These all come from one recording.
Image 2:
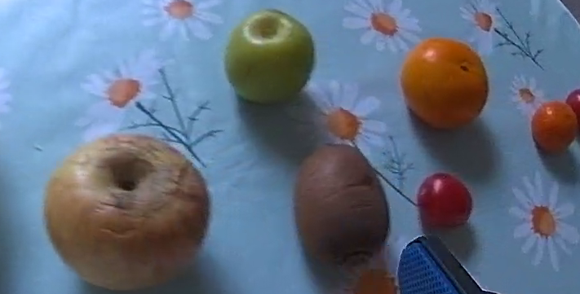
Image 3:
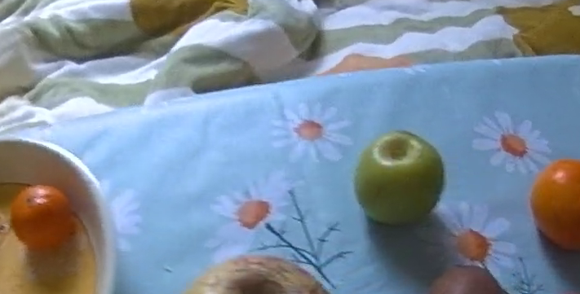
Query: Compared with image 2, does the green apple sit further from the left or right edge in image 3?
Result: left
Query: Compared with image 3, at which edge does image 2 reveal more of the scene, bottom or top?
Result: bottom
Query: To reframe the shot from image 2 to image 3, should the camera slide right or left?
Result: left
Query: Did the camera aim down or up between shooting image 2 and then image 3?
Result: up
